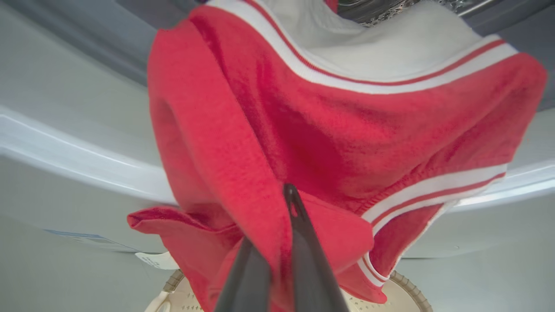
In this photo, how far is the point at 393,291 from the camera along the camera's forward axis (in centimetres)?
21.1

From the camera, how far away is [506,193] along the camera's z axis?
14.4 cm

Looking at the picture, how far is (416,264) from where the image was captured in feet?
1.311
